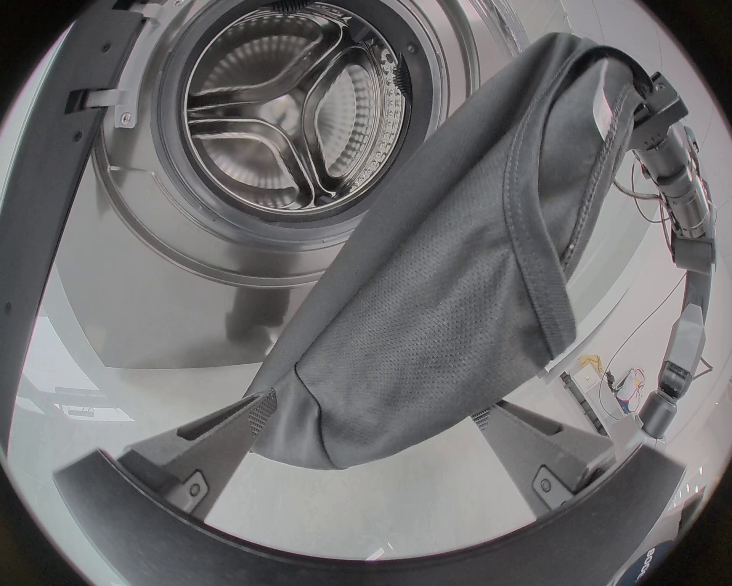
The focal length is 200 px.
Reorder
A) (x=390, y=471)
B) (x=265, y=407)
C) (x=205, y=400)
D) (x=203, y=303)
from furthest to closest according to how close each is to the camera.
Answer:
1. (x=390, y=471)
2. (x=205, y=400)
3. (x=203, y=303)
4. (x=265, y=407)

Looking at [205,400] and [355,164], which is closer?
[205,400]

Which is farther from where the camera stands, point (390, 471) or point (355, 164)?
point (355, 164)

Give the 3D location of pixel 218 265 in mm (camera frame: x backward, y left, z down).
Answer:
(-207, 181, -33)

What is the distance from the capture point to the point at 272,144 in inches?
13.57

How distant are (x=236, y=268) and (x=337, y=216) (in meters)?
0.161

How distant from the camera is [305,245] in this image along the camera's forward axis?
24.9cm

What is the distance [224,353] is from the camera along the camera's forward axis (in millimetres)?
303

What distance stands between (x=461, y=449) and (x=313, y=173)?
86.7 centimetres

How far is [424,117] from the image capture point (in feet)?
0.661

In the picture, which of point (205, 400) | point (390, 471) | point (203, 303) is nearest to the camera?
point (203, 303)

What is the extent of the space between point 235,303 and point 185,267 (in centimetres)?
8.7

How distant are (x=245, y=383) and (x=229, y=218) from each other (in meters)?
0.324

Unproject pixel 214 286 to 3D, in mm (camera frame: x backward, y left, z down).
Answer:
(-214, 192, -8)

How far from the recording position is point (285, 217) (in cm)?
26.6

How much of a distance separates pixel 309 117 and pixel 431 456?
848 mm

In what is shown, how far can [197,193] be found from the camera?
0.143 meters

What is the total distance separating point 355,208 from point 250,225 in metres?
0.156

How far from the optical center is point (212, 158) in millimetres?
299

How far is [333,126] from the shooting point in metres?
0.384

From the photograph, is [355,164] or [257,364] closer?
[257,364]

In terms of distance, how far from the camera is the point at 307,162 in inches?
16.24

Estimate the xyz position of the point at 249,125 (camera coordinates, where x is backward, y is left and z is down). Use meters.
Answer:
(-0.292, 0.239, -0.342)
